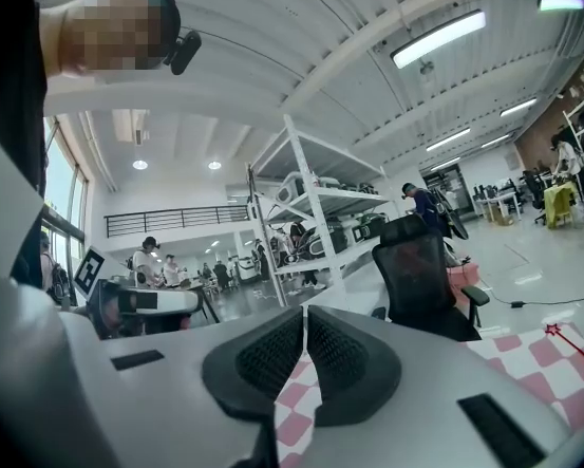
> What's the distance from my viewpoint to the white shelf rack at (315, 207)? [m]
0.848 m
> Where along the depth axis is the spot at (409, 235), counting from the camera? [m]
0.945 m
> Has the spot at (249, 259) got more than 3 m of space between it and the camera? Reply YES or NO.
YES
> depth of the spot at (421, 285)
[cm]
84.7 cm
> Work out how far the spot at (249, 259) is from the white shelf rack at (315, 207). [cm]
583.5 cm
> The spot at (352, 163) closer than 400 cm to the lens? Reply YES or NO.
YES
